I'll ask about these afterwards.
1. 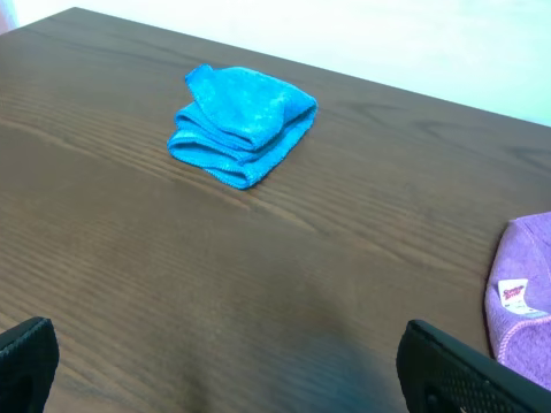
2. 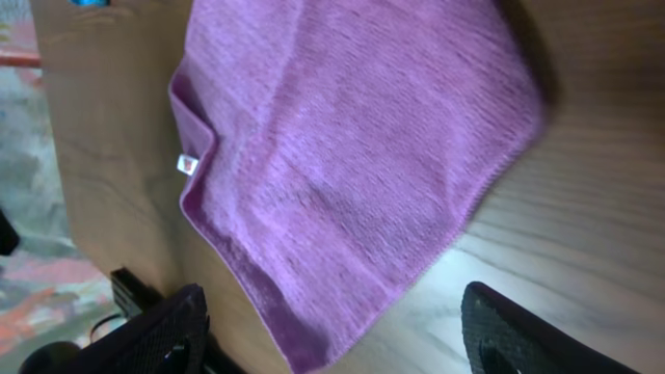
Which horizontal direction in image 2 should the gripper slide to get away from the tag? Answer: right
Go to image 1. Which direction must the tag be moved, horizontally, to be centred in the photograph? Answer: left
